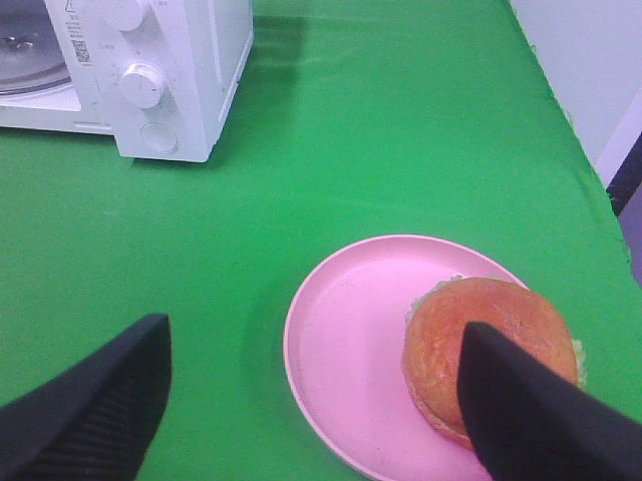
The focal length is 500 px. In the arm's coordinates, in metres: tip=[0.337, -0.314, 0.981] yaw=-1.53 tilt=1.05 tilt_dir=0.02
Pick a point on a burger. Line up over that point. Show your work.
Burger: pixel (502, 306)
Where the gripper would land: below the picture
Error right in the picture: about 0.120 m
Error up in the picture: about 0.098 m
Picture right, in the arm's axes = (cos(yaw), sin(yaw)) = (cos(-1.53), sin(-1.53)) = (0.041, -0.999)
Picture up, in the arm's axes = (-sin(yaw), cos(yaw)) = (0.999, 0.041)
Move = error right * picture right + error up * picture up = 0.120 * (0.041, -0.999) + 0.098 * (0.999, 0.041) = (0.103, -0.116) m
Goal = tip + move = (0.337, -0.314) + (0.103, -0.116) = (0.440, -0.430) m
Length of the move = sqrt(0.103^2 + (-0.116)^2) = 0.155 m
Lined up to begin with (within 0.02 m)? 0.155 >= 0.02, so no
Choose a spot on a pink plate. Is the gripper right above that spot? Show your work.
Pink plate: pixel (351, 321)
Where the gripper would land: below the picture
Error right in the picture: about 0.042 m
Error up in the picture: about 0.138 m
Picture right, in the arm's axes = (cos(yaw), sin(yaw)) = (cos(-1.53), sin(-1.53)) = (0.041, -0.999)
Picture up, in the arm's axes = (-sin(yaw), cos(yaw)) = (0.999, 0.041)
Move = error right * picture right + error up * picture up = 0.042 * (0.041, -0.999) + 0.138 * (0.999, 0.041) = (0.140, -0.036) m
Goal = tip + move = (0.337, -0.314) + (0.140, -0.036) = (0.477, -0.350) m
Length of the move = sqrt(0.140^2 + (-0.036)^2) = 0.145 m
Lined up (within 0.02 m)? 0.145 >= 0.02, so no
